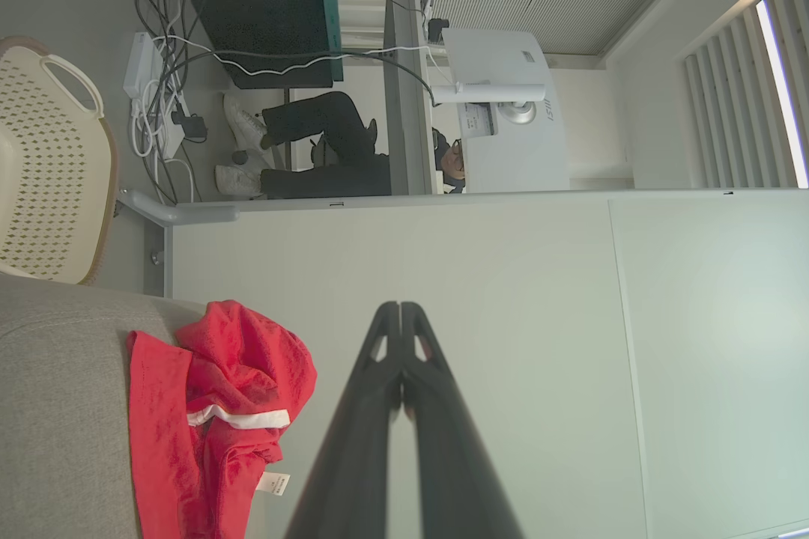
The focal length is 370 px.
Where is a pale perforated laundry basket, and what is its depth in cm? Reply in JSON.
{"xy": [22, 158], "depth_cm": 53.8}
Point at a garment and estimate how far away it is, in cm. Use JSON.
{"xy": [236, 379], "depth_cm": 38.0}
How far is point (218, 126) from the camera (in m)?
1.587
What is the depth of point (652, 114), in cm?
247.0
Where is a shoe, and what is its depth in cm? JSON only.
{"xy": [239, 182], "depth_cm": 155.4}
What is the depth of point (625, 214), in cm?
99.2
